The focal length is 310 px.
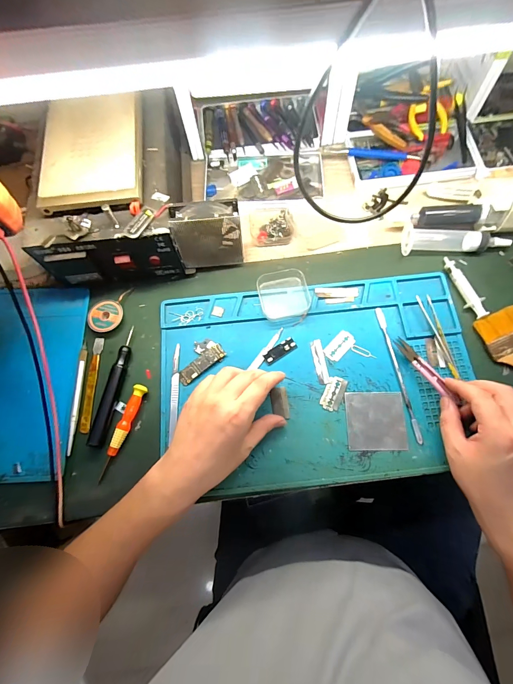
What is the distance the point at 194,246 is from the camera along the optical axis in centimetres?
40.5

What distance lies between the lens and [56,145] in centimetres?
39.8

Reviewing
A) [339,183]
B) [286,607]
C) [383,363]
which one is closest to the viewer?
[286,607]

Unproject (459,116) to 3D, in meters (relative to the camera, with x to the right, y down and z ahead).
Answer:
(0.305, -0.330, 0.494)

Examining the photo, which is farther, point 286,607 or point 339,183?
point 339,183

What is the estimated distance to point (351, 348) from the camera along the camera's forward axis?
38.6 centimetres

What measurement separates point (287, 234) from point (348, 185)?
0.425 ft

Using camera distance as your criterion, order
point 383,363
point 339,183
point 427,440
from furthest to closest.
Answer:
1. point 339,183
2. point 383,363
3. point 427,440

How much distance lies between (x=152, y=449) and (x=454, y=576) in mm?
519

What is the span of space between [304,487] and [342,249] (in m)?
0.322

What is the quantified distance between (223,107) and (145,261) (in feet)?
1.074

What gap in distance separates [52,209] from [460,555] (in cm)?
75.8

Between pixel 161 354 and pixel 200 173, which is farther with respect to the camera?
pixel 200 173

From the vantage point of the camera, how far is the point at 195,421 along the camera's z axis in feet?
0.979

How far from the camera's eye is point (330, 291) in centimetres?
41.9

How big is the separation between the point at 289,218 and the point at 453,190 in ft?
0.782

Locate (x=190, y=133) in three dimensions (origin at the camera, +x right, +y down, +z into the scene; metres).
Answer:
(-0.093, -0.293, 0.486)

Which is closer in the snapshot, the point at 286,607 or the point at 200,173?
the point at 286,607

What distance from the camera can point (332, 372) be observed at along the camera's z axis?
1.234 ft

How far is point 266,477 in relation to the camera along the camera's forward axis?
333mm

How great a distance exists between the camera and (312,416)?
1.171 feet

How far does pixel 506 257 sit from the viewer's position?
425 millimetres

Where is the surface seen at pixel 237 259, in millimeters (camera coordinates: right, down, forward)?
(-24, -107, 436)
